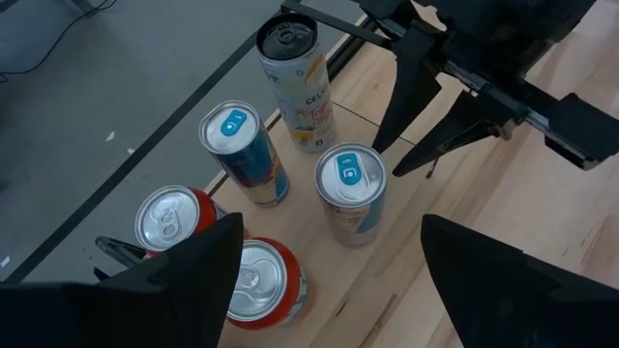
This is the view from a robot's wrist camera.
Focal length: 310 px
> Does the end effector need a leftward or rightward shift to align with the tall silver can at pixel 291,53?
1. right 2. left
2
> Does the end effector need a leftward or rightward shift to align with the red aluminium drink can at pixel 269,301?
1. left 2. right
1
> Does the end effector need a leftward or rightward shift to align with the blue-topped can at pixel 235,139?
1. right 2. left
2
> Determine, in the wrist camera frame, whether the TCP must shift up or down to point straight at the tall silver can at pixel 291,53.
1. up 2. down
1
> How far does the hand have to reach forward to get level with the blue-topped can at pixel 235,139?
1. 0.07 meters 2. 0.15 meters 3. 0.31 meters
2
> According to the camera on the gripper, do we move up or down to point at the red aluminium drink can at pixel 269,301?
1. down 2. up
1
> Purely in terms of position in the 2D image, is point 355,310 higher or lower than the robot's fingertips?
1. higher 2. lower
2
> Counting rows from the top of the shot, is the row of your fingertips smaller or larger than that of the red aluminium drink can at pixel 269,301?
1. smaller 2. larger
1
